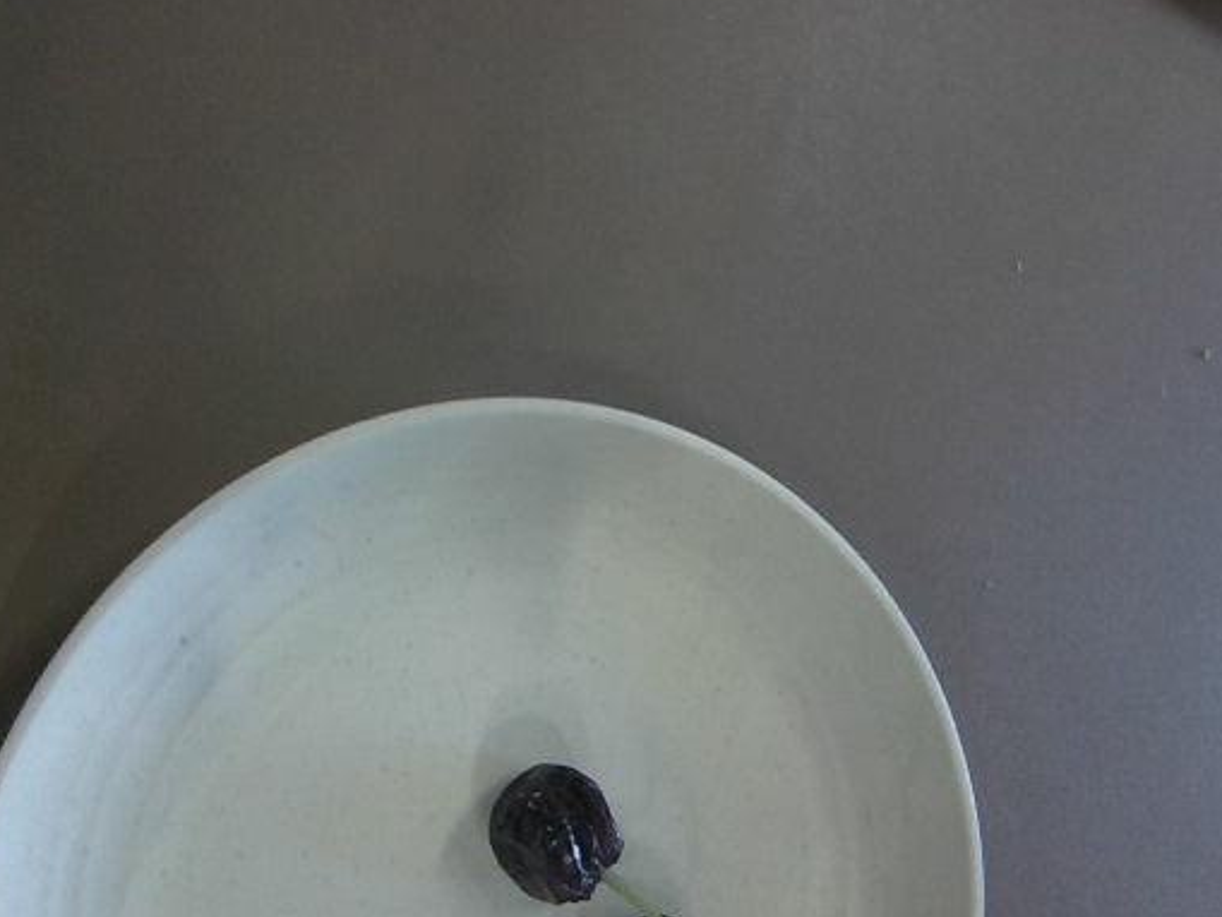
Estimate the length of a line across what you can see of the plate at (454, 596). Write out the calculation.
Real span ≈ 17.7 cm
Opposite edges: (32, 698), (942, 698)
Apparent span = 942 − 32 = 910 px
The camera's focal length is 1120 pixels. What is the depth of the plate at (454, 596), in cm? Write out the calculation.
Depth = focal length × real span / apparent span = 1120 × 17.7 / 910 = 21.8 cm
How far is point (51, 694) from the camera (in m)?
0.188
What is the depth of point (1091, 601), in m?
0.281
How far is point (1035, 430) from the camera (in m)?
0.281
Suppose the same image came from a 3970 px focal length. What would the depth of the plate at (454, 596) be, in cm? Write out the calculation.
Depth = focal length × real span / apparent span = 3970 × 17.7 / 910 = 77.2 cm
